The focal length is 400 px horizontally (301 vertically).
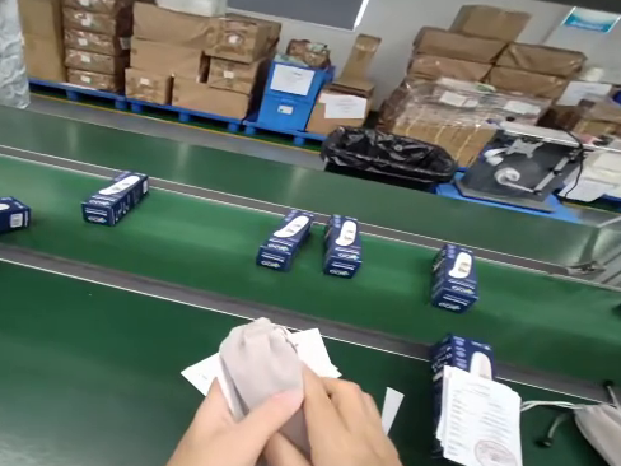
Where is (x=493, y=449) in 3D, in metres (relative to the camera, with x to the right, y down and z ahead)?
(0.158, 0.254, 0.359)

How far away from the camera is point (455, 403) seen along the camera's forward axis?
0.395 m

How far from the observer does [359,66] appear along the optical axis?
3829 millimetres

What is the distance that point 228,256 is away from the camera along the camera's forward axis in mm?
614

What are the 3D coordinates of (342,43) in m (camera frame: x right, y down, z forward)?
(0.220, -2.133, 3.834)

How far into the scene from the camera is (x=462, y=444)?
35.5cm

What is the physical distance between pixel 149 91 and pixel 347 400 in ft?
12.058

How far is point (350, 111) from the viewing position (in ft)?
11.237

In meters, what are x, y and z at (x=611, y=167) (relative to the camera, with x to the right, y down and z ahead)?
(2.452, -0.689, 3.975)

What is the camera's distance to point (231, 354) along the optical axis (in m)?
0.263

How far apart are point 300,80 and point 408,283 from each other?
10.018 feet

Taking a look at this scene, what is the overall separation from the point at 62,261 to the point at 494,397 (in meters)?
0.538

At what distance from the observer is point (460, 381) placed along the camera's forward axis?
16.55 inches

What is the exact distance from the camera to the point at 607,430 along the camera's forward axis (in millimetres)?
440

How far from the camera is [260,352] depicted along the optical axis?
260mm
